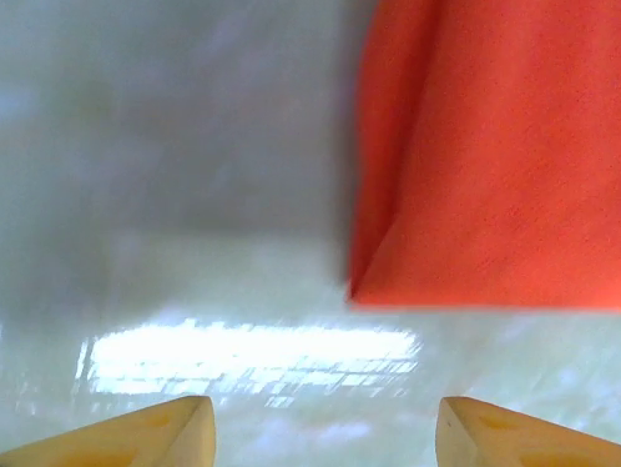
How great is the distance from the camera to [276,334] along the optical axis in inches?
5.03

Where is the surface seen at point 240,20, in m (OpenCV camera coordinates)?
(-0.015, -0.045, 0.104)

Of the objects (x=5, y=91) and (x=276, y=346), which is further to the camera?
(x=276, y=346)

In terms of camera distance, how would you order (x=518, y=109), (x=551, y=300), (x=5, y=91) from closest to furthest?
(x=5, y=91) → (x=518, y=109) → (x=551, y=300)

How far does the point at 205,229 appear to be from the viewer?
0.114 meters

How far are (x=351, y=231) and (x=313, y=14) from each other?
52 mm

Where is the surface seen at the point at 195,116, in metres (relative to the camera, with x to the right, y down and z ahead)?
(-0.025, -0.025, 0.107)

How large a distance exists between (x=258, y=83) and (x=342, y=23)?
24 mm

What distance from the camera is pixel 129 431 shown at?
7.5 cm

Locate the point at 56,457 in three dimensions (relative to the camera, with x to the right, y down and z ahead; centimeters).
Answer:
(-3.6, 3.1, 6.8)

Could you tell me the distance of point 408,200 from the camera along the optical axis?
0.118m

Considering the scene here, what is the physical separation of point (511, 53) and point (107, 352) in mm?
116

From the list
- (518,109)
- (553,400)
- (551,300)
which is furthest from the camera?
(553,400)

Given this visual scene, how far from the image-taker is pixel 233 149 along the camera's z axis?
4.39 inches

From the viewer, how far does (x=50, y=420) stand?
115 mm

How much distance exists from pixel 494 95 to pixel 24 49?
3.90 inches

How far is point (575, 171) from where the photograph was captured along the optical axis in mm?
124

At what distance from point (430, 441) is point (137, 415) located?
0.107 metres

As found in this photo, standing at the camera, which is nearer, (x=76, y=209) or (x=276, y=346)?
(x=76, y=209)

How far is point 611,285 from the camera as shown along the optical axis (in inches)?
5.44

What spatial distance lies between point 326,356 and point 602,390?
11.5 cm

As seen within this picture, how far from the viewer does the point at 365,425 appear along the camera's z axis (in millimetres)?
146

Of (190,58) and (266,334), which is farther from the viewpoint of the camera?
(266,334)
